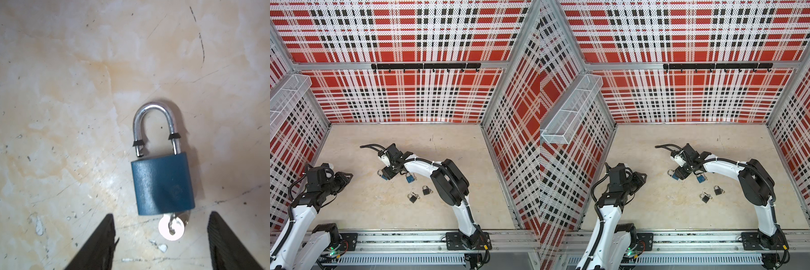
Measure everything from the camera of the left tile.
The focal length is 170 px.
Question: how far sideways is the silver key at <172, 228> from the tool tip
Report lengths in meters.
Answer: Right by 0.011 m

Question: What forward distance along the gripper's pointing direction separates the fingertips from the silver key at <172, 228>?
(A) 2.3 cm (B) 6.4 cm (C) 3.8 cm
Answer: A

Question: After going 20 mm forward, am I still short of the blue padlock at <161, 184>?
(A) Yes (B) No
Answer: A

